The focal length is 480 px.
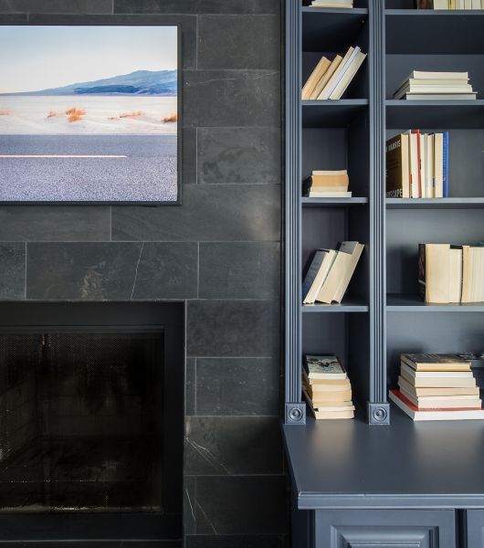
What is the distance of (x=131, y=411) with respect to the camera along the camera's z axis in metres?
2.03

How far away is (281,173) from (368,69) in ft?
1.53

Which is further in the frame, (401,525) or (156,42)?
(156,42)

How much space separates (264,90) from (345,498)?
1387 mm

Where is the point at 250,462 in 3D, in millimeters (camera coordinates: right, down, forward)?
(33, 713, 1821)

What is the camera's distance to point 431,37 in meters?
1.84

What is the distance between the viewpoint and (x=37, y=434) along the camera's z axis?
2031mm

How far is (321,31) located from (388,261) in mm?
928

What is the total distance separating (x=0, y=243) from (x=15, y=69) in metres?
0.64

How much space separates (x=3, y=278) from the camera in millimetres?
1784

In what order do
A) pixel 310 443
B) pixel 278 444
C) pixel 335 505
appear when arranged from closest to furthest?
1. pixel 335 505
2. pixel 310 443
3. pixel 278 444

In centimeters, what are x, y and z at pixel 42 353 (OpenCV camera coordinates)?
(-82, 32, 198)

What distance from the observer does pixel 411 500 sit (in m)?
1.23

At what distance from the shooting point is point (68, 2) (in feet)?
5.87

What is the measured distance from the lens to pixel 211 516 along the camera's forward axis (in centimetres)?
181

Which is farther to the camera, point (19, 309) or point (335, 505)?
point (19, 309)

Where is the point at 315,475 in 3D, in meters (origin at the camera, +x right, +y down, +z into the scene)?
(0.20, 0.55, 1.33)

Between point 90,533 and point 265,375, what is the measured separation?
1.00m

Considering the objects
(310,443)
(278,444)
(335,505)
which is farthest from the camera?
(278,444)

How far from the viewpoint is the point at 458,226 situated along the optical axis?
1989 mm

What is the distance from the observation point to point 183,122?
5.87 ft

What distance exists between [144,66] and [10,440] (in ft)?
5.30

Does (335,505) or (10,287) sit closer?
(335,505)
